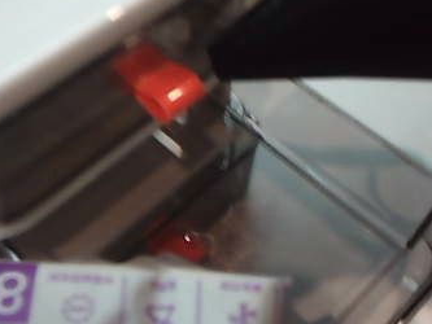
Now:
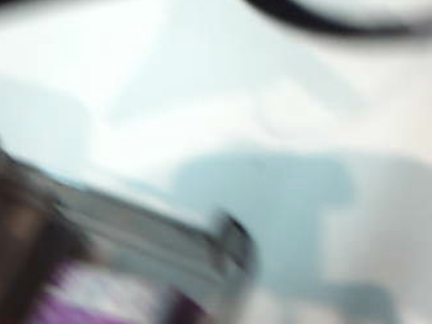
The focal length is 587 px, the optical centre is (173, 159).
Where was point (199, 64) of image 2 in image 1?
hidden
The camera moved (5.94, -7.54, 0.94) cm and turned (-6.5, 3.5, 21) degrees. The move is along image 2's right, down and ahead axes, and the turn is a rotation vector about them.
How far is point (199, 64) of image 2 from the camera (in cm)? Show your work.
In image 1: hidden, so can't triangulate
Estimated depth ≈ 33.3 cm
